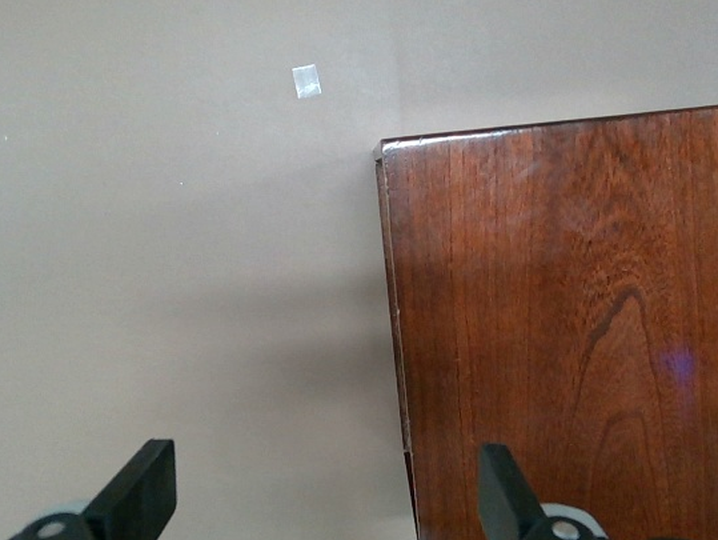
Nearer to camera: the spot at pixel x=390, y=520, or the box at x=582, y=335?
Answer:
The box at x=582, y=335.
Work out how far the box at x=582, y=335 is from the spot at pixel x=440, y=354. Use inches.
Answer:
Approximately 3.9 in.
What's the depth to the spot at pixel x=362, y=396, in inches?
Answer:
Approximately 22.8 in.
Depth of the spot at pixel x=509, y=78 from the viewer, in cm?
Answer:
Approximately 51.5 cm.
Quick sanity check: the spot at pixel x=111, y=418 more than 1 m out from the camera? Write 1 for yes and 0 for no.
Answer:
0
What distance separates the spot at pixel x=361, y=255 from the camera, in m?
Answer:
Approximately 0.549 m.
